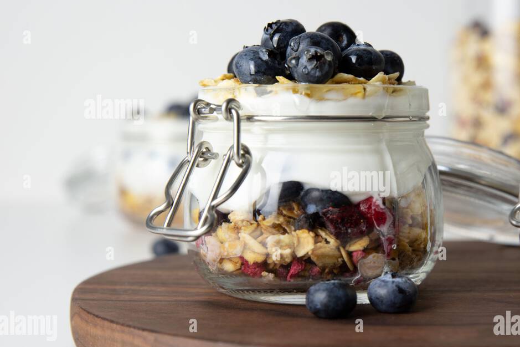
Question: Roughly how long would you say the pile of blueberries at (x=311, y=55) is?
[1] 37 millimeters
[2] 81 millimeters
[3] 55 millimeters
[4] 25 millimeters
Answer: [3]

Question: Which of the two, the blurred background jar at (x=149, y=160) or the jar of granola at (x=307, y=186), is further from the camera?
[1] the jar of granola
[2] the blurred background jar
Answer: [2]

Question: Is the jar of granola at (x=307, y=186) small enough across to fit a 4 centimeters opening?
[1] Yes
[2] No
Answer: [2]

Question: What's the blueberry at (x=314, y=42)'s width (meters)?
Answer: 0.017 meters.

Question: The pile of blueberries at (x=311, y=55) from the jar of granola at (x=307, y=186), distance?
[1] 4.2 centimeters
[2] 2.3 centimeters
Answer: [1]

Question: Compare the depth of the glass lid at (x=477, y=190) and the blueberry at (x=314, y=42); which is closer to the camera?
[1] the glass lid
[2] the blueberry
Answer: [2]

